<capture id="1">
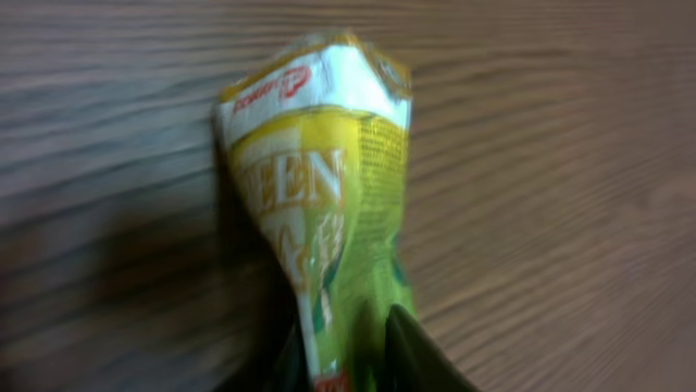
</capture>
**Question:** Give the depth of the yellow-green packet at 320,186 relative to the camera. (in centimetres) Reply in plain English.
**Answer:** Relative to the camera, the yellow-green packet at 320,186 sits at a depth of 8.0 cm.

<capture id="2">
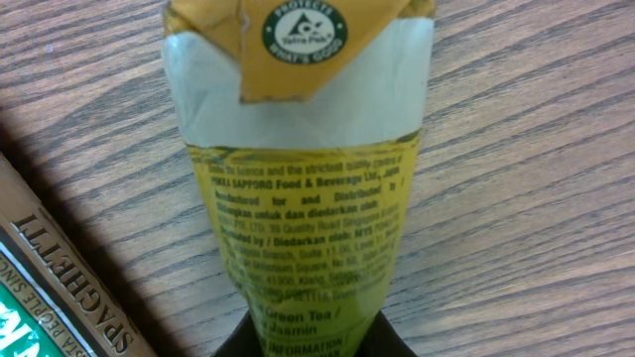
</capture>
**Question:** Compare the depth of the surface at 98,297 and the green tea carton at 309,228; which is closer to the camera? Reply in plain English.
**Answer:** Of the two, the surface at 98,297 and the green tea carton at 309,228, the one nearest the camera is the green tea carton at 309,228.

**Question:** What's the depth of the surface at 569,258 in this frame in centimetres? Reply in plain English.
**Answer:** The surface at 569,258 lies at roughly 13.0 cm from the camera.

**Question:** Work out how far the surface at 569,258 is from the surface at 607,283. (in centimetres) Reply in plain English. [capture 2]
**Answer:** The distance from the surface at 569,258 to the surface at 607,283 is 2.2 cm.

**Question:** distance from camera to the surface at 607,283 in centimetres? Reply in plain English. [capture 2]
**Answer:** The depth of the surface at 607,283 is 13.3 cm.

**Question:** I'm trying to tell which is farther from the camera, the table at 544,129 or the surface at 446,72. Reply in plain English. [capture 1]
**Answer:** From the camera's viewpoint, the farther of the table at 544,129 and the surface at 446,72 is the table at 544,129.

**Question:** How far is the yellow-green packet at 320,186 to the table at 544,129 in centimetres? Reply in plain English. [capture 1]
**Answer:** As the crow flies, the yellow-green packet at 320,186 to the table at 544,129 is 19.0 cm.

